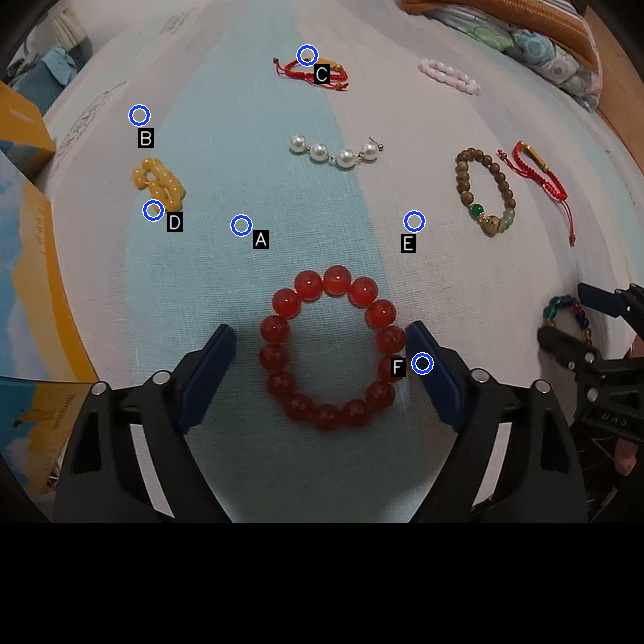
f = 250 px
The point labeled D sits 13cm from the camera.
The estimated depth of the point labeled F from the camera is 9cm.
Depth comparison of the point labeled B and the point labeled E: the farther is the point labeled B.
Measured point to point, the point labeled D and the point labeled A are 7cm apart.
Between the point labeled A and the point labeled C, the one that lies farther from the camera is the point labeled C.
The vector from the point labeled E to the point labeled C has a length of 25cm.
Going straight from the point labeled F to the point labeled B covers 33cm.
